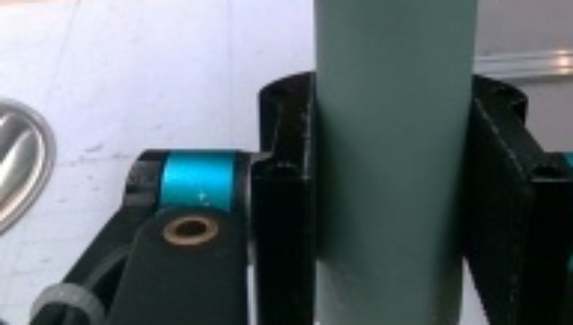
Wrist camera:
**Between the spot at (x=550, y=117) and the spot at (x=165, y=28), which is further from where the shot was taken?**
The spot at (x=550, y=117)

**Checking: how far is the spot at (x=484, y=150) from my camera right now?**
~8.9 cm

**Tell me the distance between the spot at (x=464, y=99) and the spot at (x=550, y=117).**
~129.6 cm

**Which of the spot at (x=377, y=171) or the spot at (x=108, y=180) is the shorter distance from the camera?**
The spot at (x=377, y=171)

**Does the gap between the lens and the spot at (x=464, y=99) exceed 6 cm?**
Yes

